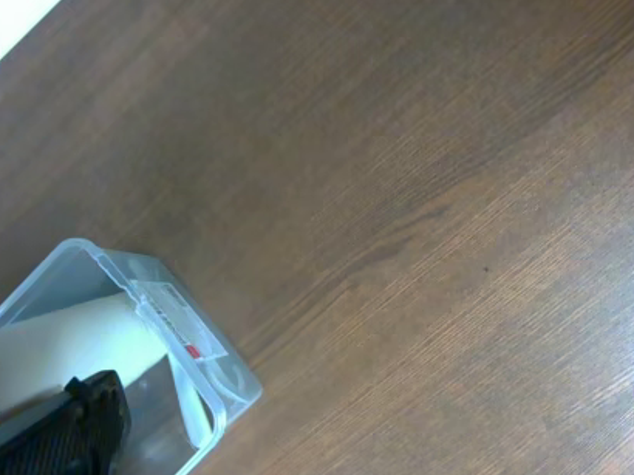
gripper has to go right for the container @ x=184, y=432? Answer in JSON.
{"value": false}
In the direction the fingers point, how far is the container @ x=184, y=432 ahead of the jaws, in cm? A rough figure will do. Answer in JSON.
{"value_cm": 24}
